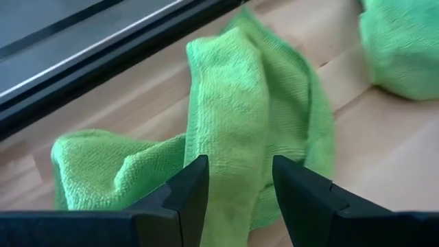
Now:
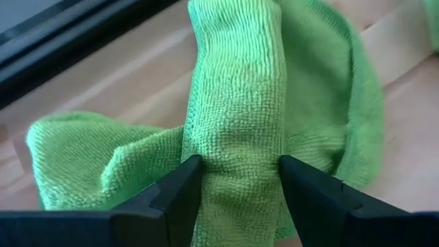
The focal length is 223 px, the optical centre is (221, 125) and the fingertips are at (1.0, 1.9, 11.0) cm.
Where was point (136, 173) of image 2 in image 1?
[141, 176]
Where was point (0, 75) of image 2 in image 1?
[27, 100]
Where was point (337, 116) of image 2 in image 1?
[300, 134]
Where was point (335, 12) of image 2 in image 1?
[298, 54]
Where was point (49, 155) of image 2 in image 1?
[73, 164]
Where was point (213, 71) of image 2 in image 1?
[212, 94]
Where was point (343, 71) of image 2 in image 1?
[303, 100]
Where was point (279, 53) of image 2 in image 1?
[264, 84]
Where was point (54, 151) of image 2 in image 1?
[77, 161]
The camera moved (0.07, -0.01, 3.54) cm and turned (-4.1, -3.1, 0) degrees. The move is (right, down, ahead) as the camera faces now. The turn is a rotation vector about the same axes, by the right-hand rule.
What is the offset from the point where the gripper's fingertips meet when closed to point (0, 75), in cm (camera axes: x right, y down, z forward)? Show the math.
Match in image 1: (27, 100)
Lens distortion: small
With the camera's turn undone = (27, 100) rotated by (4.1, 3.1, 0) degrees = (45, 85)
Disparity in x = 45 - 0 = 45 px
Pixels from centre = 45 - 221 = -176 px
Depth = (focal length * move right - pixels from centre * move ahead) / disparity = (223 * 0.07 - (-176) * 3.54) / 45 = (15.61 - (-623.04)) / 45 = 638.65 / 45 = 14.2 cm
Right of the camera: about -14.2 cm
Down from the camera: about -3.3 cm
From the fingertips = (right, down, depth) - fingertips = (-14.2, -3.3, 14.2) - (1.0, 1.9, 11.0) = (-15.2, -5.2, 3.2) cm
Between the fingers? no
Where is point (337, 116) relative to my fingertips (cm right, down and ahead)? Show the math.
Match in image 1: (300, 134)
Lens distortion: small
With the camera's turn undone = (300, 134) rotated by (4.1, 3.1, 0) degrees = (314, 118)
Disparity in x = 314 - 337 = -23 px
Pixels from centre = 314 - 221 = 93 px
Depth = (focal length * move right - pixels from centre * move ahead) / disparity = (223 * 0.07 - 93 * 3.54) / (-23) = (15.61 - 329.22) / (-23) = -313.61 / (-23) = 13.6 cm
Right of the camera = (x - centre x) * depth / focal length = (337 - 221) * 13.6 / 223 = 7.1 cm
Down from the camera = (y - centre y) * depth / focal length = (116 - 125) * 13.6 / 223 = -0.5 cm
From the fingertips = (right, down, depth) - fingertips = (7.1, -0.5, 13.6) - (1.0, 1.9, 11.0) = (6.1, -2.4, 2.6) cm
Between the fingers? no
